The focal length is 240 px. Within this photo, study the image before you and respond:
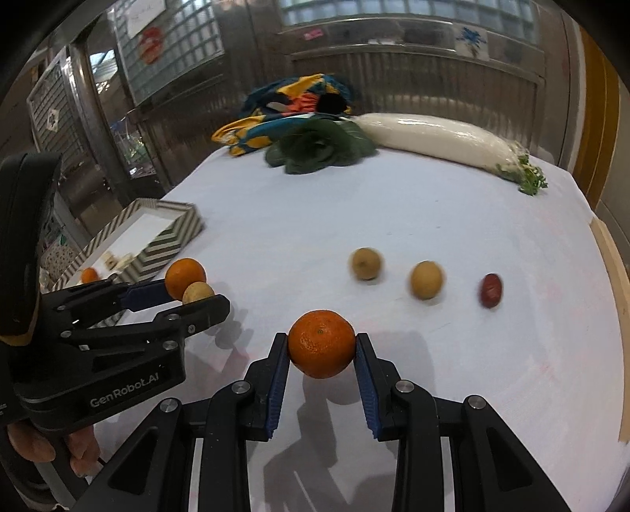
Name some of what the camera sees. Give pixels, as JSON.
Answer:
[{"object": "white sheet", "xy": [147, 15]}]

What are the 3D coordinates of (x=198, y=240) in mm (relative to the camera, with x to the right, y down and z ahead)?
(-143, -48, 267)

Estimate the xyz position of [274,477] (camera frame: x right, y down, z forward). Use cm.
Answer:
(-2.4, 11.4, 10.4)

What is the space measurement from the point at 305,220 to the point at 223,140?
0.379 m

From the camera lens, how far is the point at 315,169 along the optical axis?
12.96 inches

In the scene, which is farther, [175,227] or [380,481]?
[175,227]

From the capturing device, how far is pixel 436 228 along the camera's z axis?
0.216 metres

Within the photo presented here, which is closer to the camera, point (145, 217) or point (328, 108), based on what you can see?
point (145, 217)

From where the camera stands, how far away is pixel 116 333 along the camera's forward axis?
0.080 meters

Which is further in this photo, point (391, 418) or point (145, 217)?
point (145, 217)

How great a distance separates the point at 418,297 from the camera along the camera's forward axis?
0.558 ft

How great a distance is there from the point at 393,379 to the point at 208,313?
0.356ft

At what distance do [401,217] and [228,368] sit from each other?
0.211 metres

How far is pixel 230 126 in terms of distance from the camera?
440mm

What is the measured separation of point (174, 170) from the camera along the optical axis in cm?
94.9

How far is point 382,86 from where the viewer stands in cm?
42.1

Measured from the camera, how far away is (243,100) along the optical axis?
1.863 ft

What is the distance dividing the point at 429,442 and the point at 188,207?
322 millimetres
